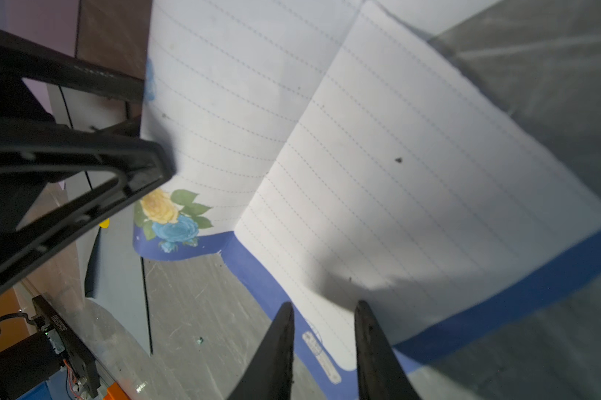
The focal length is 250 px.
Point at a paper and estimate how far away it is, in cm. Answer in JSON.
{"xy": [357, 182], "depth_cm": 8.6}
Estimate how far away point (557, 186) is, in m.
0.06
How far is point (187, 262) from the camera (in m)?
0.15
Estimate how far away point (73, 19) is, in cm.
15.8
